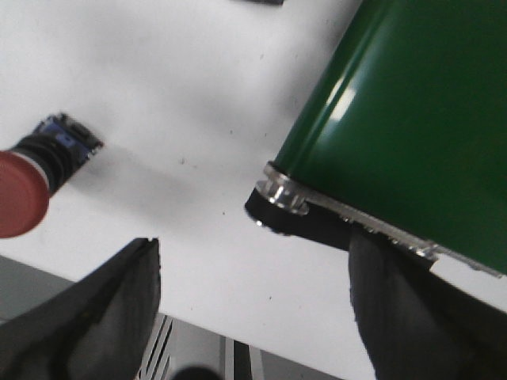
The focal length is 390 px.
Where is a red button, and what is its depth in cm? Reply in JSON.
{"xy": [24, 189], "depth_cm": 15.2}
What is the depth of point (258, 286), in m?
0.265
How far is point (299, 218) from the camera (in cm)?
17.5
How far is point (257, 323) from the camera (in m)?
0.274
